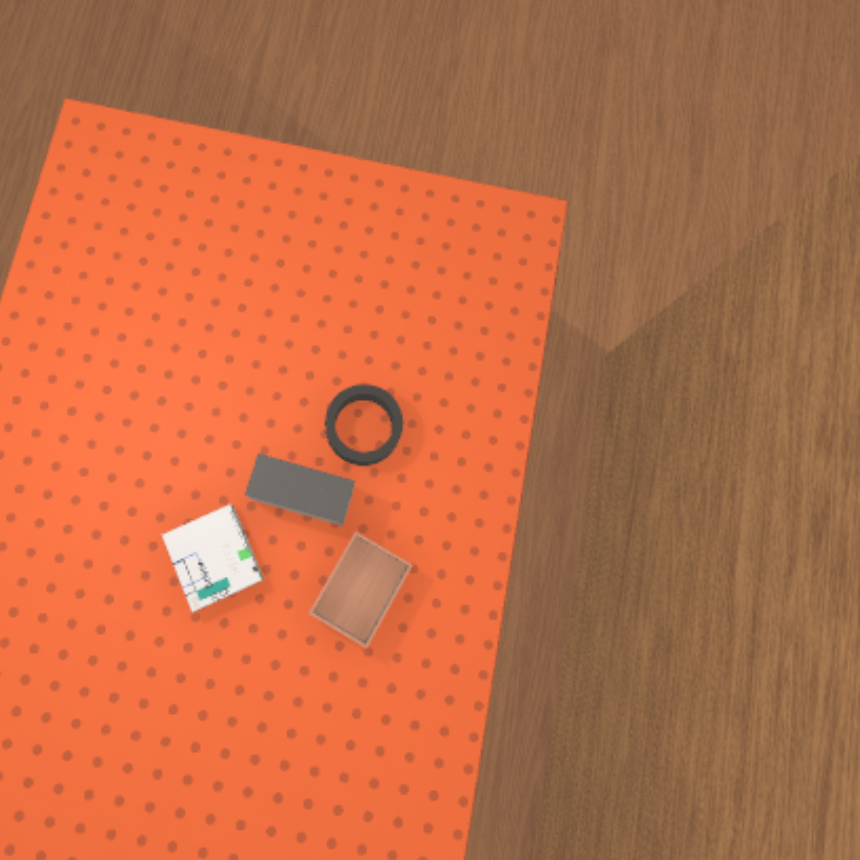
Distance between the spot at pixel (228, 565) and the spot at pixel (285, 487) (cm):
13
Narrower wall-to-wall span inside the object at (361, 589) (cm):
8
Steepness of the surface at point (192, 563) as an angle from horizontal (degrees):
0
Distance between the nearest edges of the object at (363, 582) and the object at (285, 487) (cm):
2
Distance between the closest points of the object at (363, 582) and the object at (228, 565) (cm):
7
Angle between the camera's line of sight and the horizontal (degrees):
80
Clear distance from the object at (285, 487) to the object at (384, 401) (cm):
3
